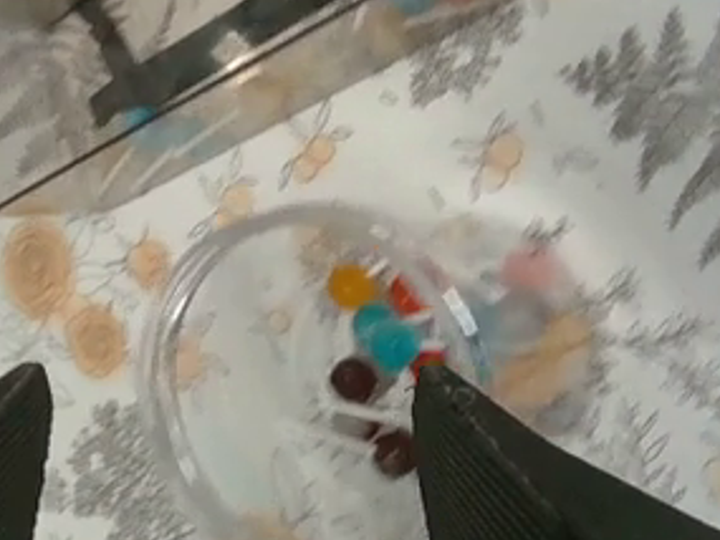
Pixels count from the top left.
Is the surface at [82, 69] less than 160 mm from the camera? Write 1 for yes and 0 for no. 0
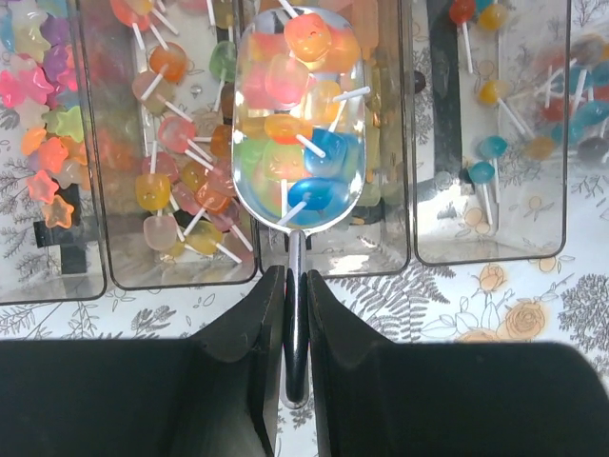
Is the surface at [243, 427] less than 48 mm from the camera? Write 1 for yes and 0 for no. 0
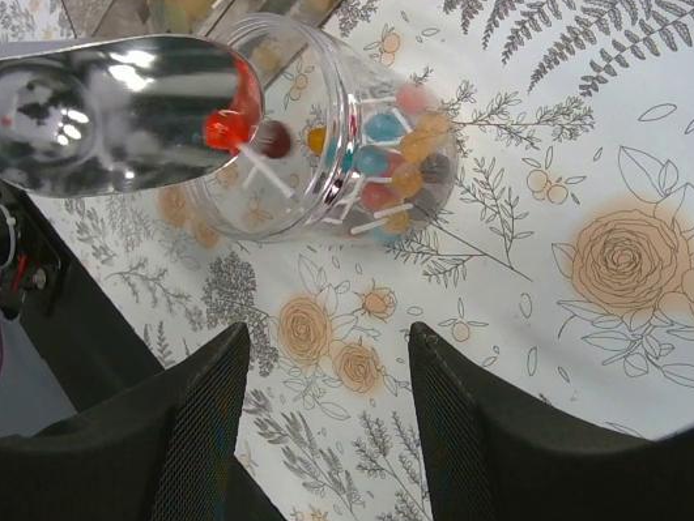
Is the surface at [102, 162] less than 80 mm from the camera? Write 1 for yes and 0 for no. 0
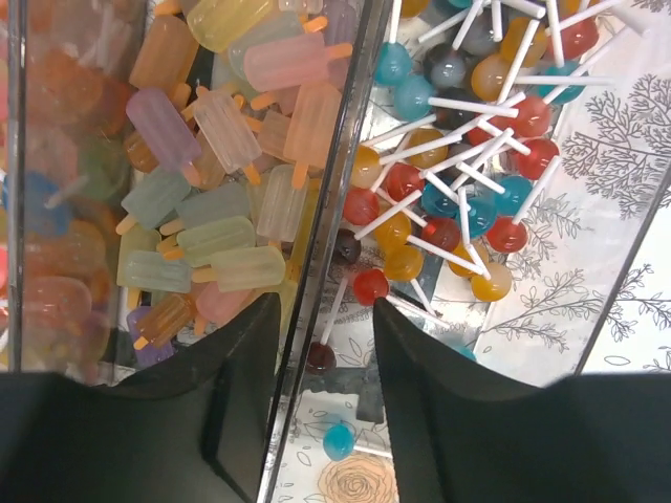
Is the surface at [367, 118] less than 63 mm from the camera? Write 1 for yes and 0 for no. 0
